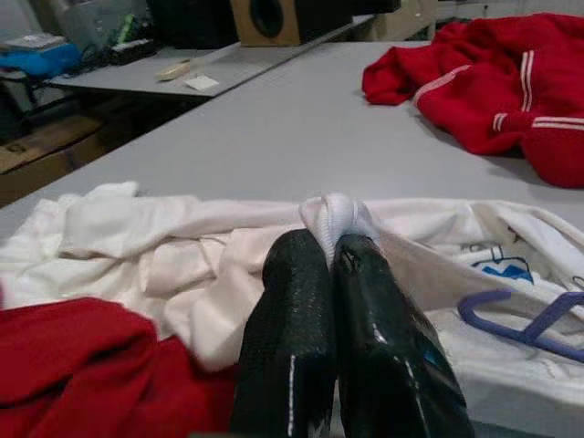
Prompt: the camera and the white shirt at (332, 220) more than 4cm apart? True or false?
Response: True.

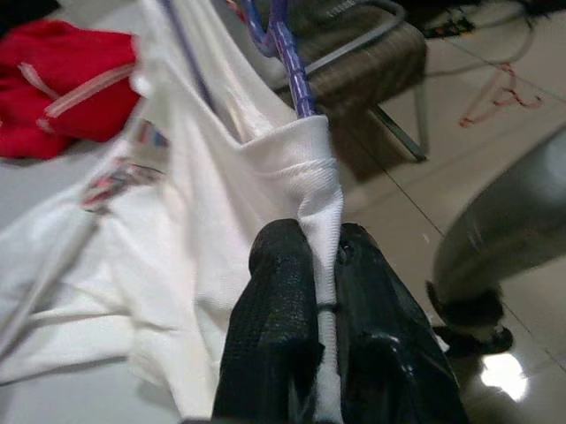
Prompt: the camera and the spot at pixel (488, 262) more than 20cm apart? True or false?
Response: True.

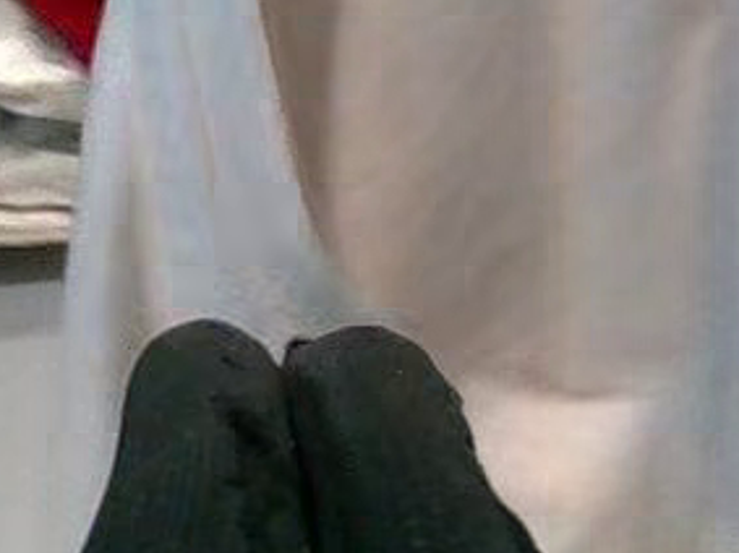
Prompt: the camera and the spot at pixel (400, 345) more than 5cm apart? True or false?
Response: True.

